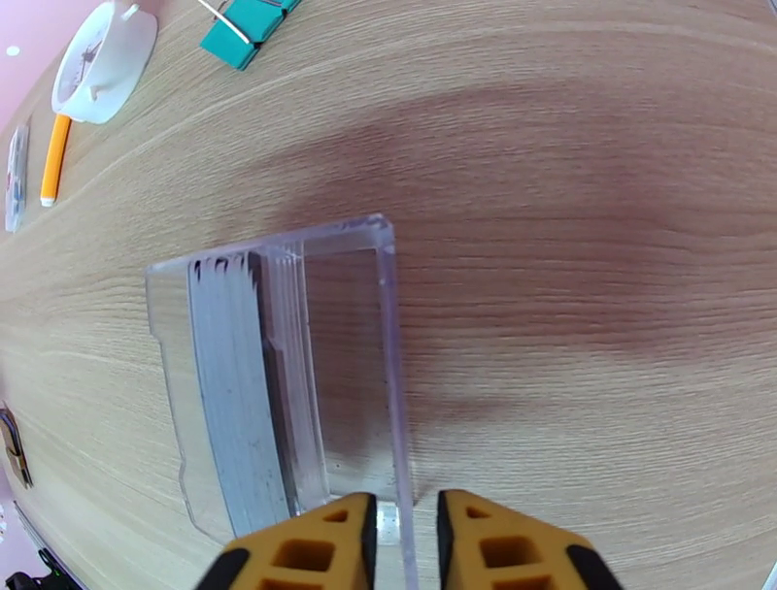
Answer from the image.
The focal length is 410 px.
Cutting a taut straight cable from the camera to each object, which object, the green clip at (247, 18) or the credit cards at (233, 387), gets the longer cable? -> The green clip.
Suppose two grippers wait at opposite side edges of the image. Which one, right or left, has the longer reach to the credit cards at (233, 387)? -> Right.
